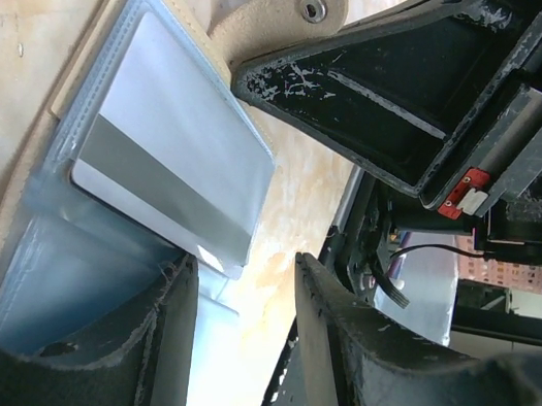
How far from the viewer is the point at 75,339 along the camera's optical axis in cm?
7.6

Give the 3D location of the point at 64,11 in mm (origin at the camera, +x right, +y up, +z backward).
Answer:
(-52, 49, -110)

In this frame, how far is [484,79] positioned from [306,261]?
83mm

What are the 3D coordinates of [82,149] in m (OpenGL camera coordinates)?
(-0.049, 0.014, -0.113)

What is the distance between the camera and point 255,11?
16.3 centimetres

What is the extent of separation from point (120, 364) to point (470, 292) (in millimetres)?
5201

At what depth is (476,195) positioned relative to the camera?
0.15 meters

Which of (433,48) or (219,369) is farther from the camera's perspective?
(219,369)

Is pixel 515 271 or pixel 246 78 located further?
pixel 515 271

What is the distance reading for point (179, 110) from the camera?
0.14m

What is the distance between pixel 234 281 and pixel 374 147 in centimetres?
7.8

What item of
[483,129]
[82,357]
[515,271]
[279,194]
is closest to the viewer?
[82,357]

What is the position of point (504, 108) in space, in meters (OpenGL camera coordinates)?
(0.072, 0.029, -0.141)

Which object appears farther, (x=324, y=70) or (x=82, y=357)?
(x=324, y=70)

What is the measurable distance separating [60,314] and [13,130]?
0.05 metres

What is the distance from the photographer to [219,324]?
0.593 feet

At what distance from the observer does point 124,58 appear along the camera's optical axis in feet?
0.41

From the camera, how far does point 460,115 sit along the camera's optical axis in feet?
0.50

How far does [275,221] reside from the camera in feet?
0.71

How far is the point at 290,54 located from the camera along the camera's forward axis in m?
0.16

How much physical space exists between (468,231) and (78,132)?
0.28 meters

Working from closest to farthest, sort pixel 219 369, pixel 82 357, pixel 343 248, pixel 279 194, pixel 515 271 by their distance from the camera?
1. pixel 82 357
2. pixel 219 369
3. pixel 279 194
4. pixel 343 248
5. pixel 515 271

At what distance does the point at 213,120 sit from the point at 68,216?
0.218 feet
